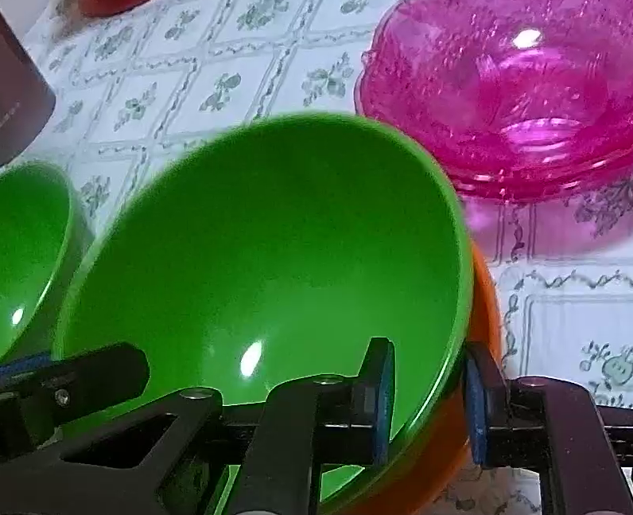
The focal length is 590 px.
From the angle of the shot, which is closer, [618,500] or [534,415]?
[618,500]

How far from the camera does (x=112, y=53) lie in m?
0.541

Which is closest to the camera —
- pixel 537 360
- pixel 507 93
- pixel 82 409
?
pixel 82 409

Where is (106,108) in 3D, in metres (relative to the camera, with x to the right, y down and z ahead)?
(-0.186, -0.123, 0.484)

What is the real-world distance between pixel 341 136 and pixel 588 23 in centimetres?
21.9

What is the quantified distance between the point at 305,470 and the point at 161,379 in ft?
0.476

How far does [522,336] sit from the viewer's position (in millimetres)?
246

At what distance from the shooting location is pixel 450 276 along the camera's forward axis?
0.160 m

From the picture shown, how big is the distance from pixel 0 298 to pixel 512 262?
0.321 metres

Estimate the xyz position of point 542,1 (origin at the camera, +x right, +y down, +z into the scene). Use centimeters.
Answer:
(13.5, -15.7, 32.2)

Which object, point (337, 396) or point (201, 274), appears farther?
point (201, 274)

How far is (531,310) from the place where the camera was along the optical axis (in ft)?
0.824

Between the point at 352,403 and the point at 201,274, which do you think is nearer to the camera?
the point at 352,403

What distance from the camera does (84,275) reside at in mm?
196

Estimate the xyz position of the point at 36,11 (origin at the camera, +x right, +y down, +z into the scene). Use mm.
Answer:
(-406, -325, 715)

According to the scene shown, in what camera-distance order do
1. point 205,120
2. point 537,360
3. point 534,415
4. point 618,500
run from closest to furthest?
1. point 618,500
2. point 534,415
3. point 537,360
4. point 205,120

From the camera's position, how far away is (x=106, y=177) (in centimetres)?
42.7

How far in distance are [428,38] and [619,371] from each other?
218 millimetres

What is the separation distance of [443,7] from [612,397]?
24.3 centimetres

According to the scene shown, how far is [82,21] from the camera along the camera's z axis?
62.6 centimetres

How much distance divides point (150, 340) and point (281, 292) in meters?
0.052

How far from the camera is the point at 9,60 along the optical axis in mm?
477

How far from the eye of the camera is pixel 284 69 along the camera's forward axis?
0.418 meters
